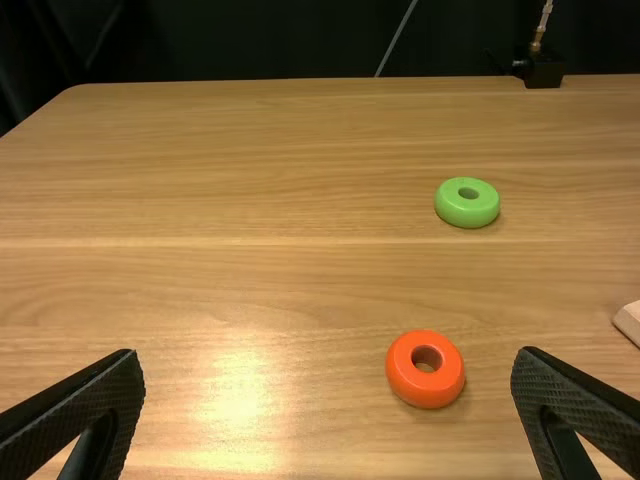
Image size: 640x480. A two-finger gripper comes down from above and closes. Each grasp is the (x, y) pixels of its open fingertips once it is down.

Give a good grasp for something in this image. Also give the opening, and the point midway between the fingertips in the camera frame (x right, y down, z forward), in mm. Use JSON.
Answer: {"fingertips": [[422, 198], [510, 218]], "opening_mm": 74, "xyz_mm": [120, -25, 331]}

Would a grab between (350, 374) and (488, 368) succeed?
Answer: Yes

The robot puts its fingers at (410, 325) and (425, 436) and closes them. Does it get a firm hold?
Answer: Yes

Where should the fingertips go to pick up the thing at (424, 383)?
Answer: [[368, 356], [480, 397]]

